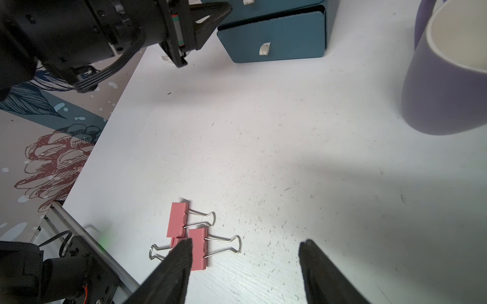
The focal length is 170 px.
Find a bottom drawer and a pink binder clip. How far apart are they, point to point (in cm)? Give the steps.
Bottom drawer: pixel (295, 35), depth ≈ 26.3 cm
Pink binder clip: pixel (198, 234), depth ≈ 25.5 cm
Offset in the image plane ≈ 31.9 cm
Depth offset = 26.3 - 25.5 = 0.8 cm
Straight-line distance = sqrt(offset in the image plane^2 + depth offset^2) = sqrt(31.9^2 + 0.8^2) = 31.9 cm
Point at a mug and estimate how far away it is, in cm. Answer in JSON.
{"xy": [444, 105], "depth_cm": 14.3}
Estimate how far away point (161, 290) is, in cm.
6.3
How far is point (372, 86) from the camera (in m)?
0.236
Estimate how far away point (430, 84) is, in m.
0.141
